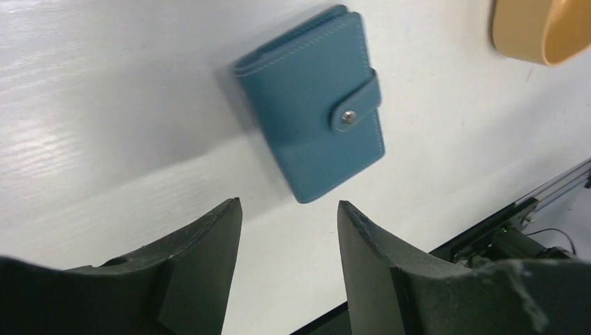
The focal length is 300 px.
Looking at the picture, what's the actual width of the wallet near (306, 77)?
A: 3.7 cm
B: 1.8 cm
C: 7.7 cm
D: 0.9 cm
C

From this vantage point, how far off is the wallet near (306, 77)?
A: 3.8 cm
B: 16.2 cm
C: 7.8 cm
B

